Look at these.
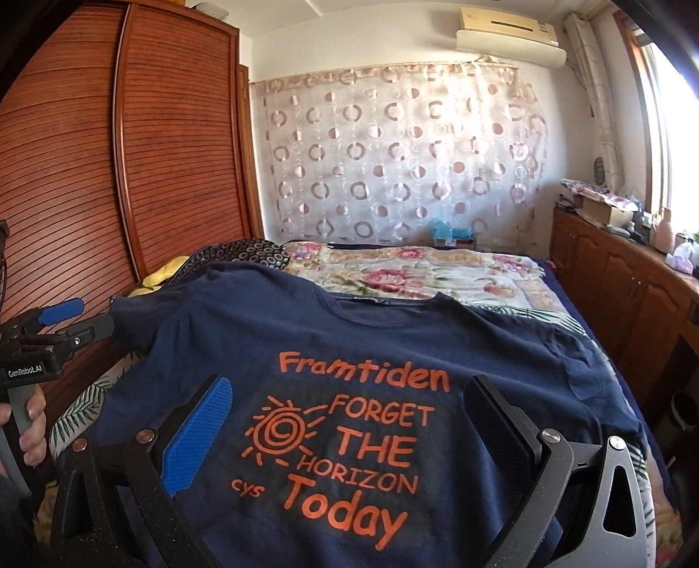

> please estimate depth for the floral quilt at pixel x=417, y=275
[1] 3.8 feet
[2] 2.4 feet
[1] 3.8 feet
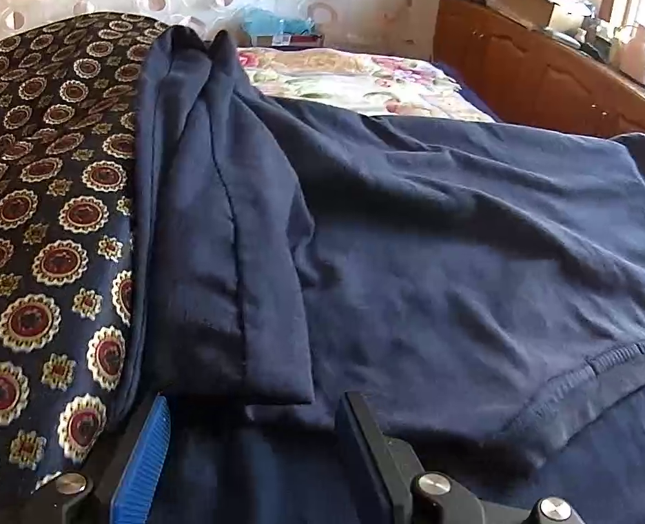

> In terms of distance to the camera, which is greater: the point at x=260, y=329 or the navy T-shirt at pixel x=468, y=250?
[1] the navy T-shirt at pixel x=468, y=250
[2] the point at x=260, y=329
[1] the navy T-shirt at pixel x=468, y=250
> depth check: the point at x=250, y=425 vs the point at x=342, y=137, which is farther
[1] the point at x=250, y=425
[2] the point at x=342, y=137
[2] the point at x=342, y=137
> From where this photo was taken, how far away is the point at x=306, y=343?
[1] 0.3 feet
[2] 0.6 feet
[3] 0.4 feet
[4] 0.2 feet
[3] 0.4 feet
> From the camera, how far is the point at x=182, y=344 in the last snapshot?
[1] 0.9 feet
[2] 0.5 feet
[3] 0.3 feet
[3] 0.3 feet
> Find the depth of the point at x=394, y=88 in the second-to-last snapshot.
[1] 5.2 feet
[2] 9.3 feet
[1] 5.2 feet
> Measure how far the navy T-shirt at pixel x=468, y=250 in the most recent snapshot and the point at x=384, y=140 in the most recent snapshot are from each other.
0.3 feet
